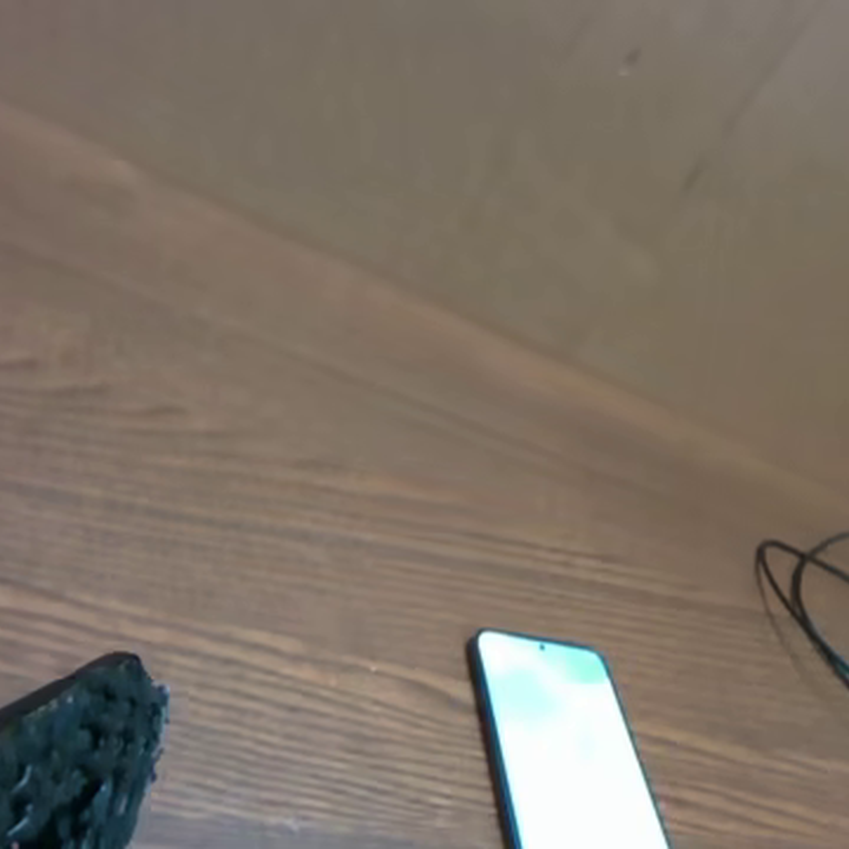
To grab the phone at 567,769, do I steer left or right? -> With respect to the fingers, the phone at 567,769 is located on the right.
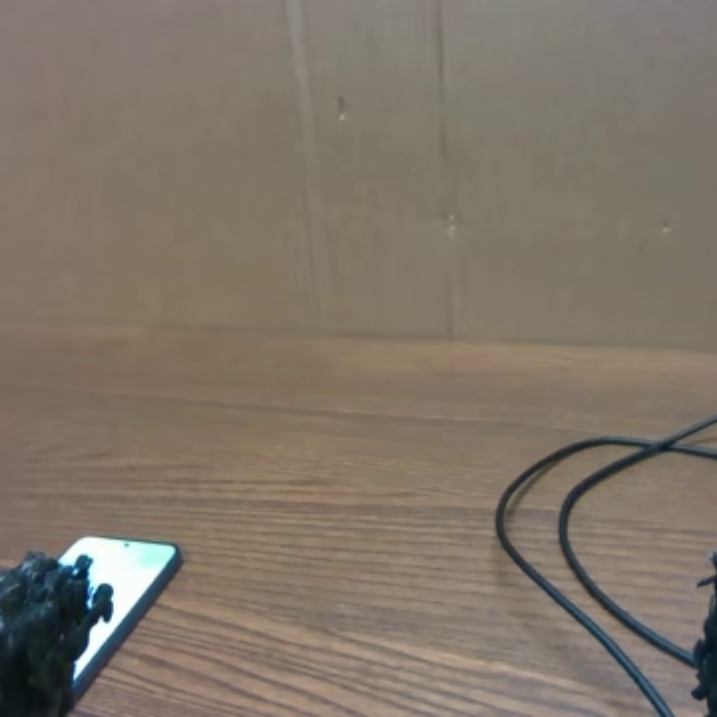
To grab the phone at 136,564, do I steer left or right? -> With respect to the fingers, the phone at 136,564 is located on the left.
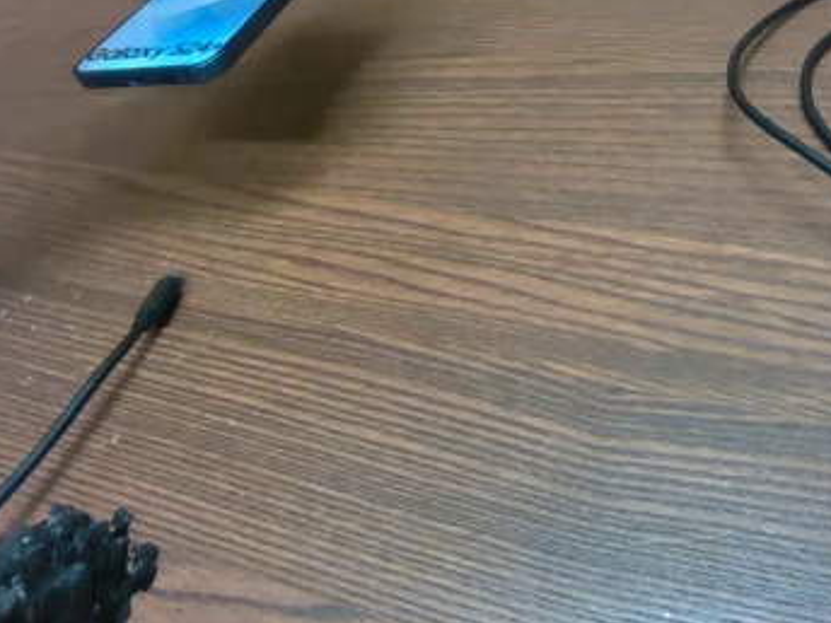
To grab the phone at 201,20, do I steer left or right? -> With respect to the fingers, the phone at 201,20 is located on the left.
